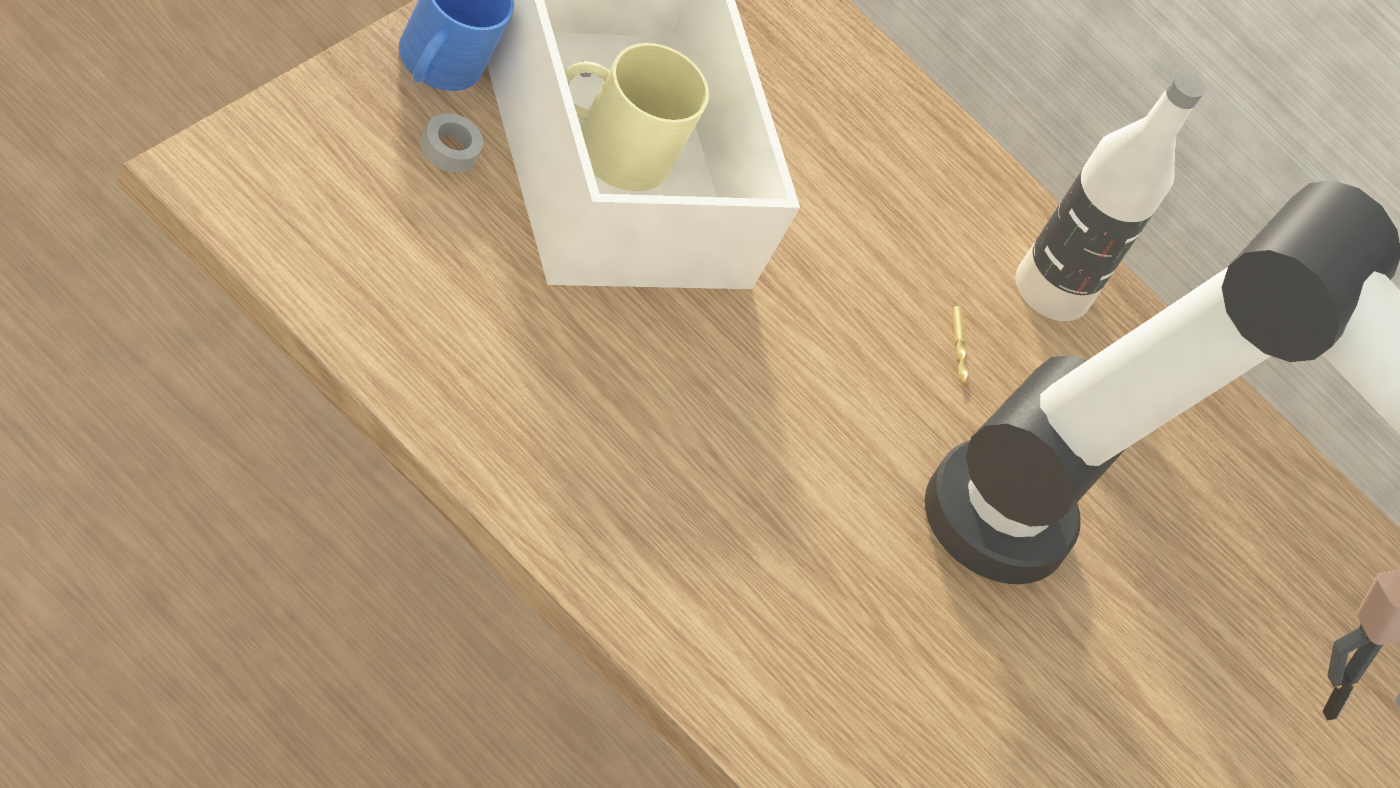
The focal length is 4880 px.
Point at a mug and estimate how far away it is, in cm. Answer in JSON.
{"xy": [452, 40], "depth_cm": 436.1}
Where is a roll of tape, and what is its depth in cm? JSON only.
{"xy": [445, 153], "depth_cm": 434.0}
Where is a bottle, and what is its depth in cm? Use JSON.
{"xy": [1106, 208], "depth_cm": 439.5}
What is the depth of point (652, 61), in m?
4.41
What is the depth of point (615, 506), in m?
4.19
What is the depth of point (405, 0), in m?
5.52
